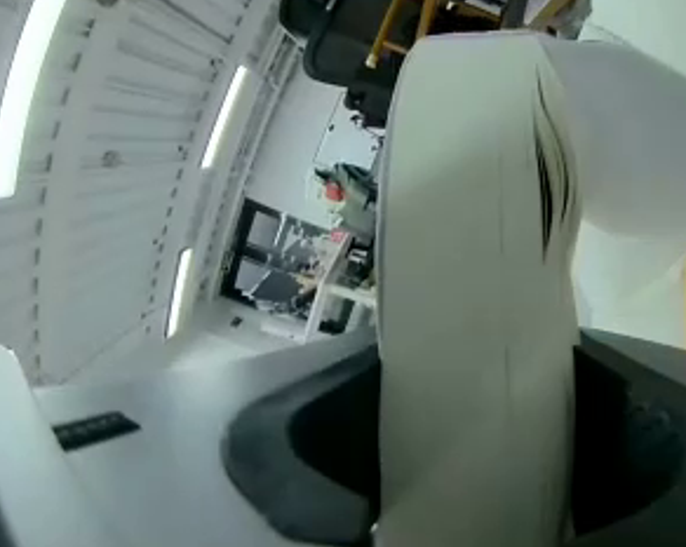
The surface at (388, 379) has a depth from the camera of 0.08m.
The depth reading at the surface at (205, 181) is 4.93m.
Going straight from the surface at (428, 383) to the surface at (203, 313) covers 6.55m.
